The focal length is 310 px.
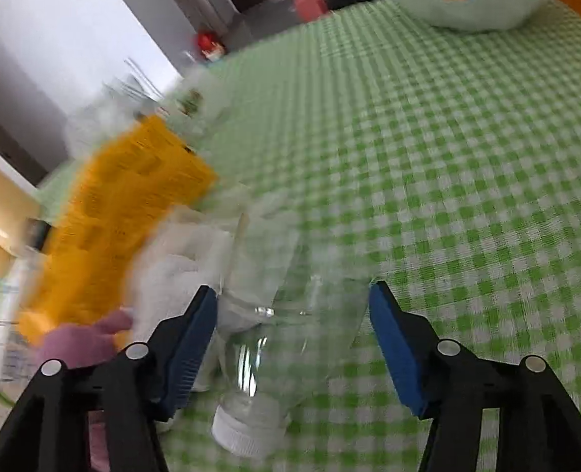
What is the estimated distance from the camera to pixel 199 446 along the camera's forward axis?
146 mm

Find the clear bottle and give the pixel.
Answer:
(276,339)

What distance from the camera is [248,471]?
0.128 meters

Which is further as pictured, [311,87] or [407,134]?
[311,87]

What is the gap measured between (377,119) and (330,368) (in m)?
0.175

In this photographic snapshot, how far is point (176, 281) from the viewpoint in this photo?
0.518 ft

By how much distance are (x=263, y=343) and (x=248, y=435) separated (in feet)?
0.162

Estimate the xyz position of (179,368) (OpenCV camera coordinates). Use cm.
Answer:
(-3.1, 3.8, 7.9)

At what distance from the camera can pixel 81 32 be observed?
1.897 m

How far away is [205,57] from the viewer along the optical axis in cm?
257.1

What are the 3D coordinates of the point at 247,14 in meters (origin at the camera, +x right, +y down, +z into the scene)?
(-0.605, -3.020, 3.503)

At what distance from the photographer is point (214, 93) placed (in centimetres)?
30.3

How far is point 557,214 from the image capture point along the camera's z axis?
122 millimetres

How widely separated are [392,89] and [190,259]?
203 mm

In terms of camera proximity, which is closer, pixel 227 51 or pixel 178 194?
pixel 178 194

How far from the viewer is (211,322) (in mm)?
112

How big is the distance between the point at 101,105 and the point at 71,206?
0.439ft

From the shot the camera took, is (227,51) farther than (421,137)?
Yes
